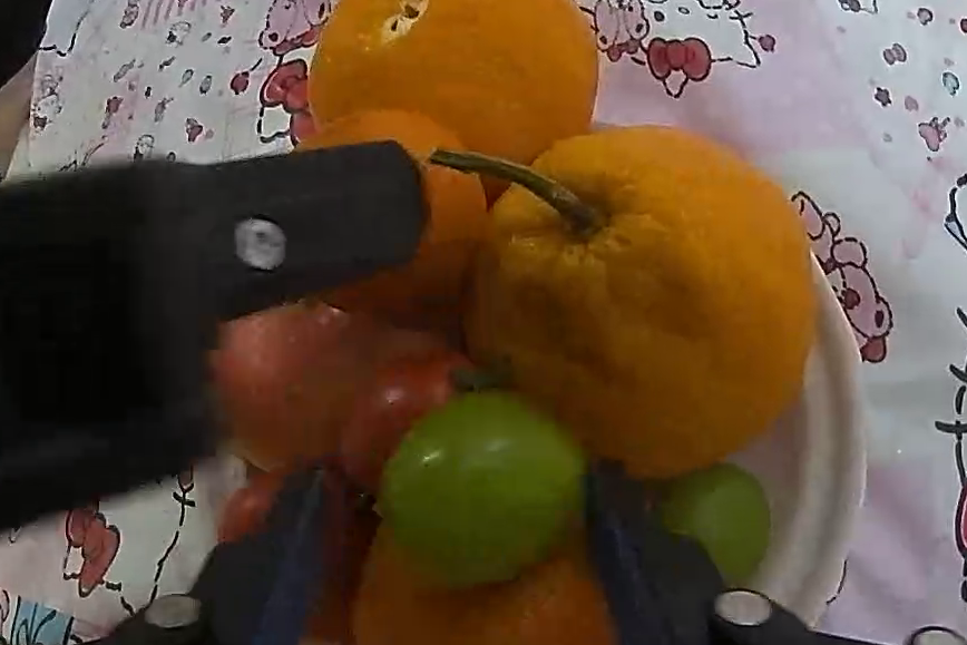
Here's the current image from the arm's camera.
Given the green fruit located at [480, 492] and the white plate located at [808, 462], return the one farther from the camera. white plate
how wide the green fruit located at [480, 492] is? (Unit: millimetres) 35
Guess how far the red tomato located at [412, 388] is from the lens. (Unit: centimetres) 13.6
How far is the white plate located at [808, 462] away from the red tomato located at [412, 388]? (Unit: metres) 0.101
